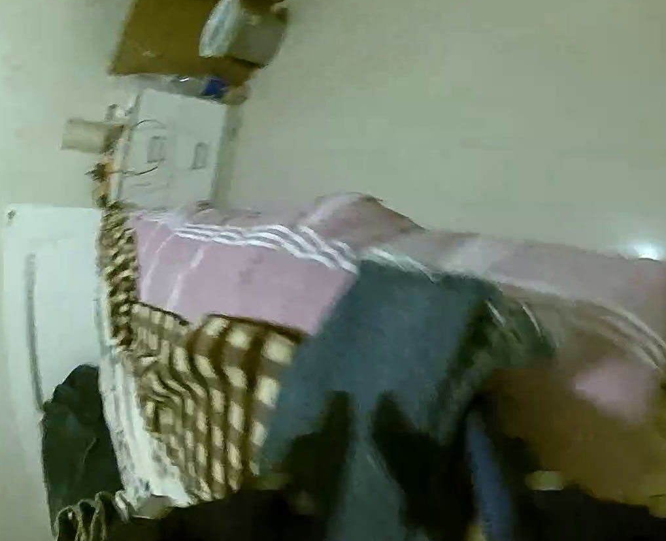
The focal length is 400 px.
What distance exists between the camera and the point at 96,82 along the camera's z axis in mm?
1307

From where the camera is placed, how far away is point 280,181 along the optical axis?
1.110 meters

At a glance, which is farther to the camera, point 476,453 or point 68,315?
point 68,315

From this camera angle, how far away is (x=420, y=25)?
0.750 meters

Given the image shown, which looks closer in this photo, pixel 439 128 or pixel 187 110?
pixel 439 128

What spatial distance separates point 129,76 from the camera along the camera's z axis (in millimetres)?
1189

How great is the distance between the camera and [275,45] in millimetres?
1232

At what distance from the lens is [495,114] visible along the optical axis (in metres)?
0.614

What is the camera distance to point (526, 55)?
0.566 metres

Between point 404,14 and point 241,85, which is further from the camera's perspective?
point 241,85

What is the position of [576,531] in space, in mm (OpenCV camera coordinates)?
(42, 47, 51)

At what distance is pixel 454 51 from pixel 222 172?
3.172 ft

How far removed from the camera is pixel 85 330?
140.6cm

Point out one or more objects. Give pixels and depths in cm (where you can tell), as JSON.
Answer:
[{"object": "pants", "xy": [396, 327]}, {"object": "pale floor", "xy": [474, 85], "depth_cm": 64.7}, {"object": "grey bucket", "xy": [242, 30], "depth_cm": 118.6}, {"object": "blanket", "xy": [199, 379]}]

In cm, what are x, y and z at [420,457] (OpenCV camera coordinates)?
(2.2, 4.9, 9.5)

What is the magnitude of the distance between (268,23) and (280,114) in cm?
40.0

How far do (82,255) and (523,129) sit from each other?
155.7 cm

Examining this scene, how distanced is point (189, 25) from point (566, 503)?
1619 mm
